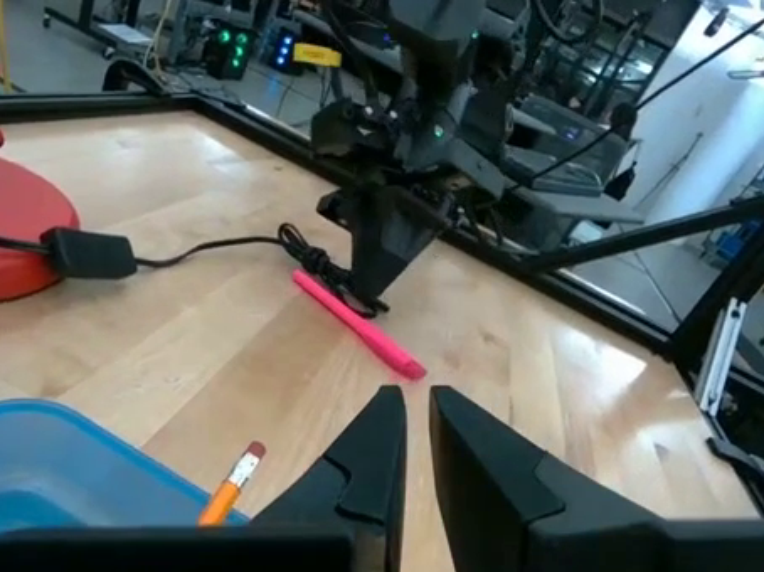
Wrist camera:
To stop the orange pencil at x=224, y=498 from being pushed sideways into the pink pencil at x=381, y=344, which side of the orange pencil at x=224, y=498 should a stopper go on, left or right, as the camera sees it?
right

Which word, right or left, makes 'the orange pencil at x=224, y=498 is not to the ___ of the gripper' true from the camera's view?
right

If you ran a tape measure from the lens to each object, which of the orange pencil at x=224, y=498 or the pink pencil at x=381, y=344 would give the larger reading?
the pink pencil

